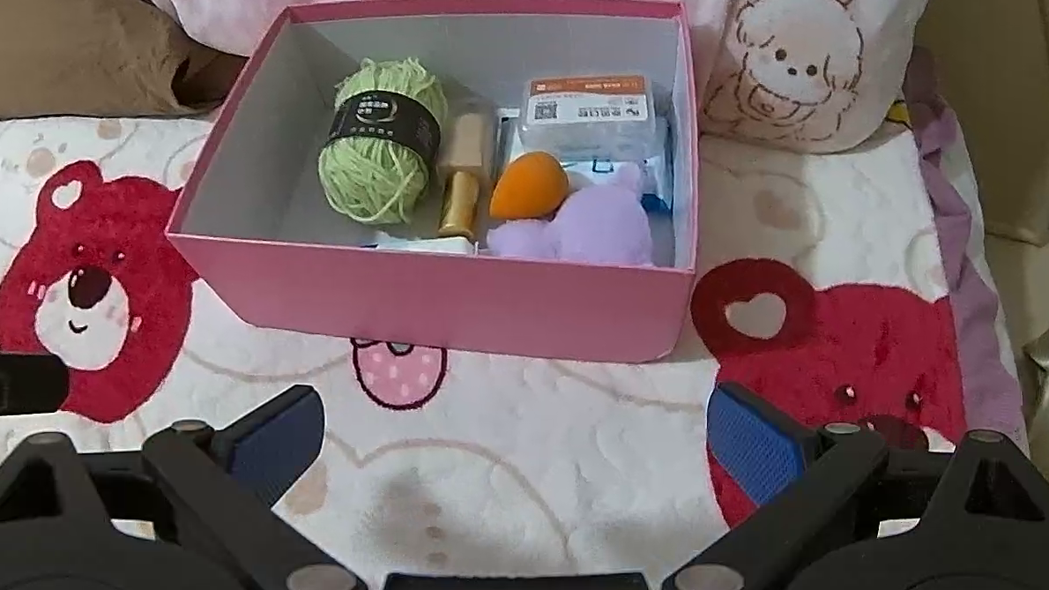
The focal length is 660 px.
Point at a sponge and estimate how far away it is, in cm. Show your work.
Location: (531, 188)
Edges: (494, 188), (568, 182)
Span in the image = sqrt((568 - 494)**2 + (188 - 182)**2) = 74 px
Physical span ~ 4.6 cm
Depth = focal length * physical span / span in the image = 660 * 4.6 / 74 = 41.0 cm
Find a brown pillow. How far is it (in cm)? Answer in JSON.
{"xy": [18, 29], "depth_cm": 51.6}
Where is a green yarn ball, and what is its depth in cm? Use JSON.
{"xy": [375, 180], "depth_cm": 39.2}
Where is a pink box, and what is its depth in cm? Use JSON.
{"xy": [546, 316], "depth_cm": 33.9}
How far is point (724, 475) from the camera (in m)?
0.330
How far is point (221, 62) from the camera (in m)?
0.531
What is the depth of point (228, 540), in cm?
6.2
